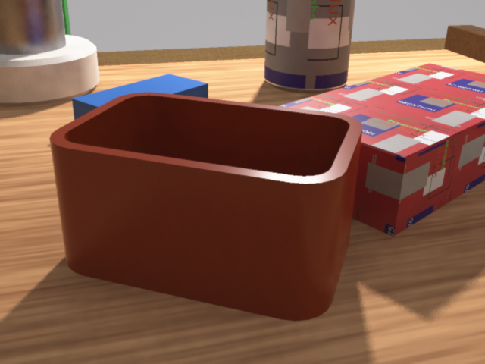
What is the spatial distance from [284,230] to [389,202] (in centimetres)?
8.5

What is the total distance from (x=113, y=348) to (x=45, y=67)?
289 millimetres

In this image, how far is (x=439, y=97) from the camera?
1.077 ft

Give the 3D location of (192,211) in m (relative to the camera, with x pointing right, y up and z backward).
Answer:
(-0.018, -0.011, -0.199)

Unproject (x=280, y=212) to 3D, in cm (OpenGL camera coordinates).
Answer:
(1.3, -1.0, -18.8)

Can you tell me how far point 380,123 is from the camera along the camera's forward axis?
28.3cm

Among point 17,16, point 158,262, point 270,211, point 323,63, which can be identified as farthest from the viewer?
point 323,63

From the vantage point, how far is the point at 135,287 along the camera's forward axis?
0.222m

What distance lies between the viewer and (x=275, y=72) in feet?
1.562

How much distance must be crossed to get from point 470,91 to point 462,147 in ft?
0.249

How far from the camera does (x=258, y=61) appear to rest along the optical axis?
57.9cm

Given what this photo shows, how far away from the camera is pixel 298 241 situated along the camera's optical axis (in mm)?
191

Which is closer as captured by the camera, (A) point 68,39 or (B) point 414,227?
(B) point 414,227

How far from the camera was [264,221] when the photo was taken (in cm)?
19.1

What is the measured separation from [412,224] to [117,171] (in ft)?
0.480

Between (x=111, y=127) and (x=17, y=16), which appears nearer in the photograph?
(x=111, y=127)

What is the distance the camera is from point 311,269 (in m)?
0.196
